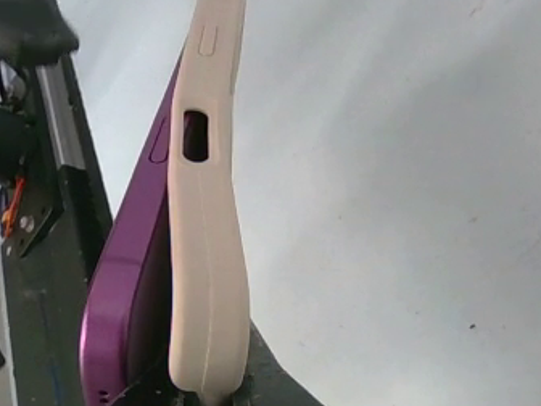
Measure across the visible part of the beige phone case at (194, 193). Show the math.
Real span ≈ 1.1 cm
Opposite edges: (169, 194), (232, 193)
Apparent span = √((232 - 169)² + (194 - 193)²) = 63 px
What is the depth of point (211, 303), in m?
0.096
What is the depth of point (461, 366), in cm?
22.6
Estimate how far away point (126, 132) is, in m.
0.447
